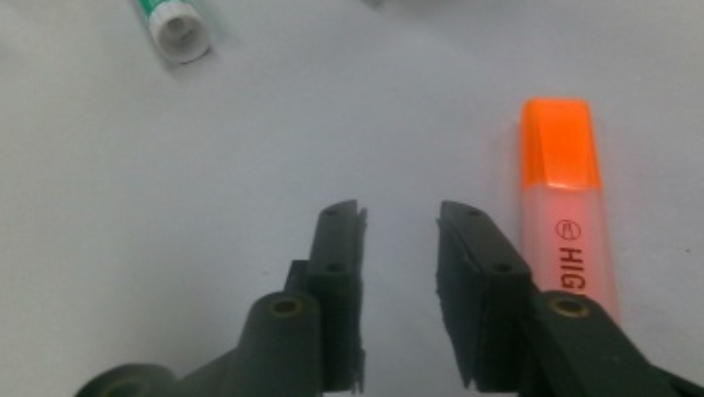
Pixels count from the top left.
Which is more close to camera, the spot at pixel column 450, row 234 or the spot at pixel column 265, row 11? spot at pixel column 450, row 234
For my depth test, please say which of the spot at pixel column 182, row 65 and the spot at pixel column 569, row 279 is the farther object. spot at pixel column 182, row 65
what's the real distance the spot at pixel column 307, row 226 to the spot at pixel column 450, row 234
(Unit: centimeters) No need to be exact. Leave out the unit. 8
